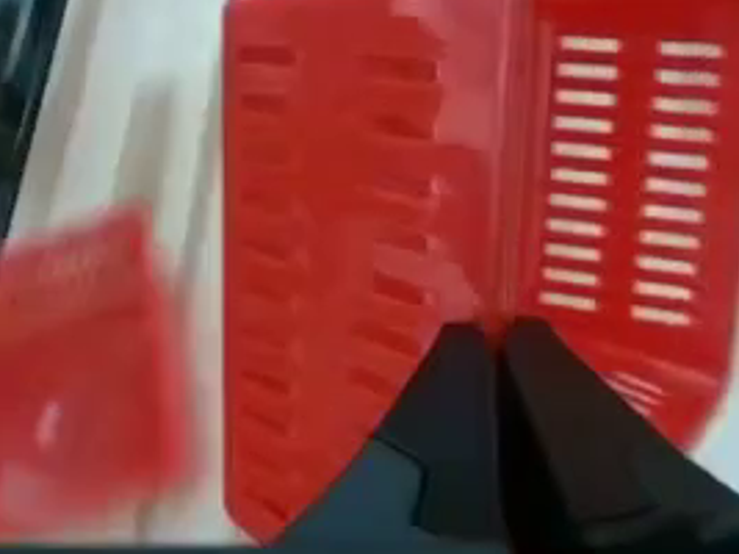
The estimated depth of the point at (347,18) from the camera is 12.8 cm.
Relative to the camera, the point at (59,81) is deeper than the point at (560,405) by 40.3 cm.
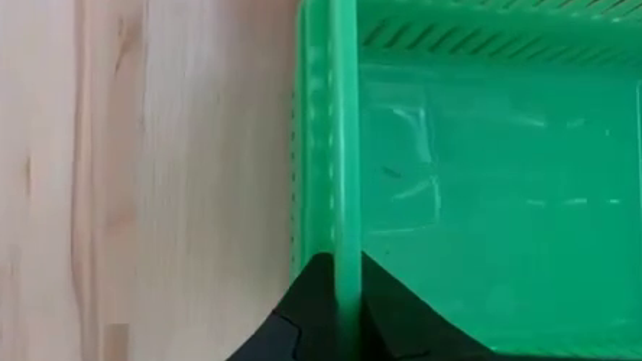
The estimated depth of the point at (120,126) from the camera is 29.4 cm.
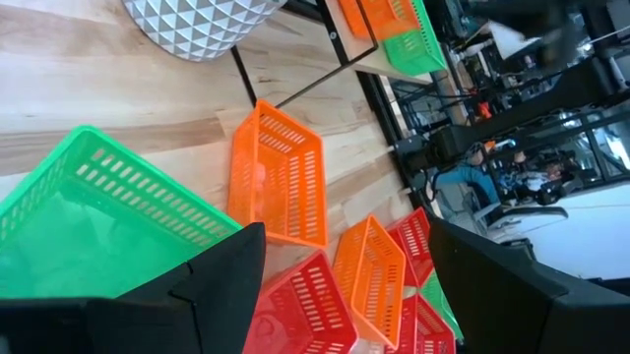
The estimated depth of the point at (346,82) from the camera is 69.6 cm.
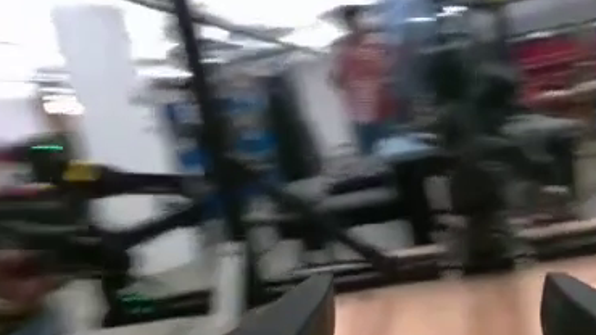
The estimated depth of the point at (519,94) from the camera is 60.6 cm.
